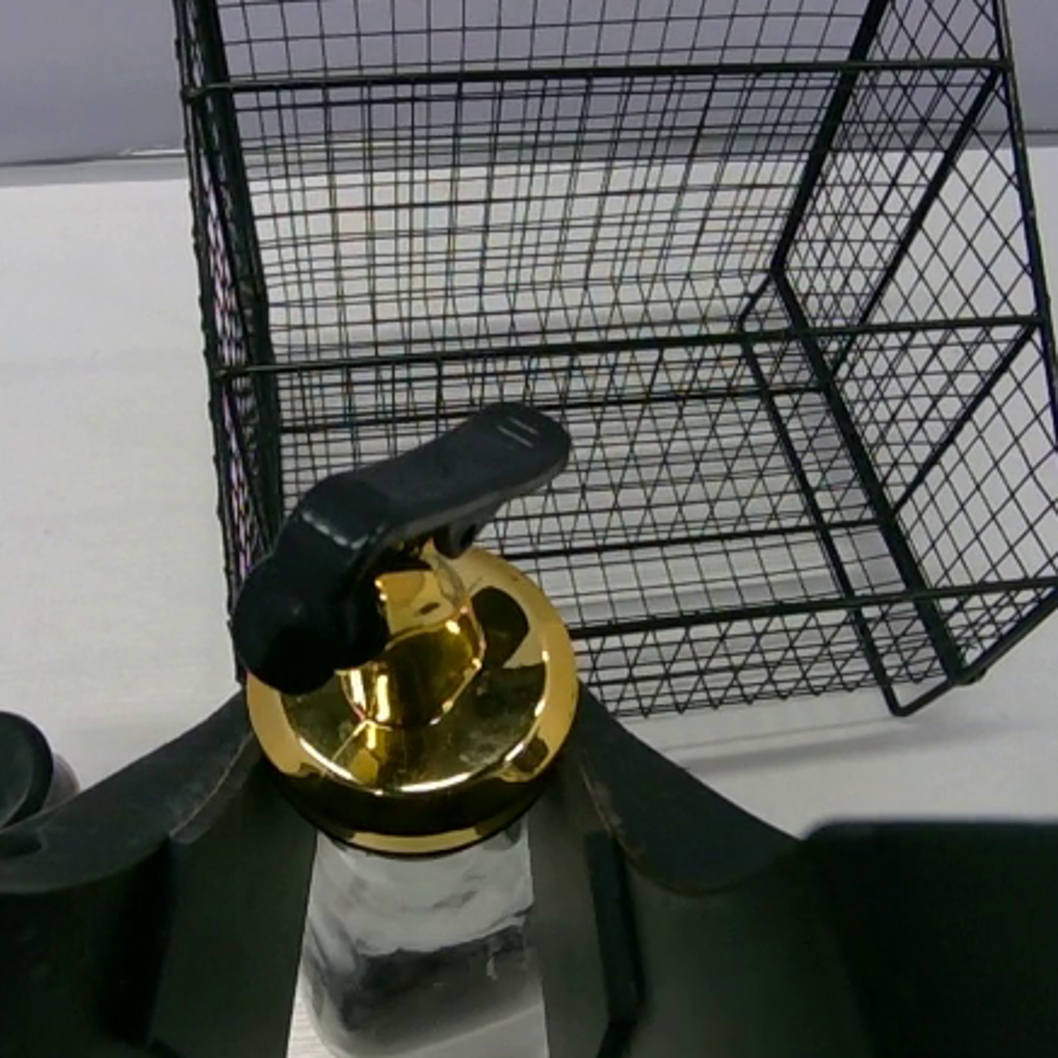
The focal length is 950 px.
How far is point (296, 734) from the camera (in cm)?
10.0
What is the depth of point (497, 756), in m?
0.10
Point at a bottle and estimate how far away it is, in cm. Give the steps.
Location: (410, 659)
Edges: (272, 765), (558, 753)
Apparent size = sqrt((558 - 272)**2 + (765 - 753)**2) = 286 px
Real size ~ 3.1 cm
Depth = focal length * real size / apparent size = 950 * 3.1 / 286 = 10.3 cm
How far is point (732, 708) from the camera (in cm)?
38.1
